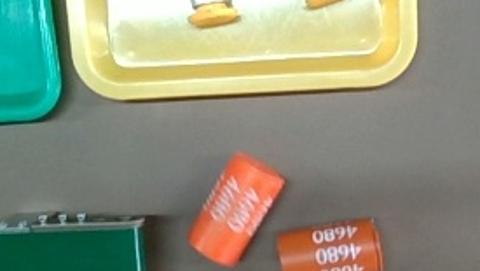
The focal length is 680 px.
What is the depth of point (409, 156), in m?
0.556
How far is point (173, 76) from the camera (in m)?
0.536
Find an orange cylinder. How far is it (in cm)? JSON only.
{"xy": [241, 198], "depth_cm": 53.2}
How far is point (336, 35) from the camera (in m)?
0.541
